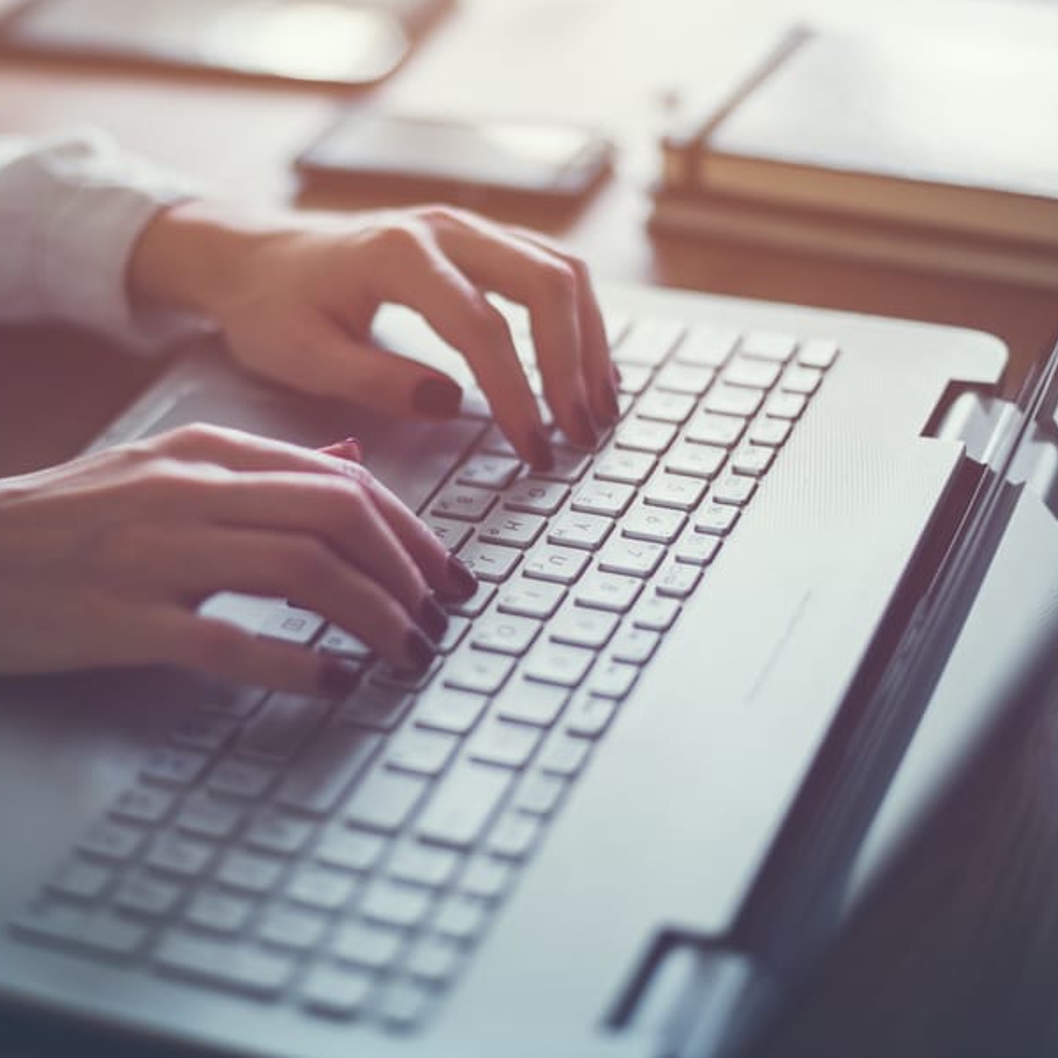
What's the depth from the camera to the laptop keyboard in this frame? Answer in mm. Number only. 727
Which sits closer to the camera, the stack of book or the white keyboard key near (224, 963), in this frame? white keyboard key
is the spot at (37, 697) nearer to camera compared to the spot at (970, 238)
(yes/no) yes
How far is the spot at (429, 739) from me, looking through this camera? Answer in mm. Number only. 729
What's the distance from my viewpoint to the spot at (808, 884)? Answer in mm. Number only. 695
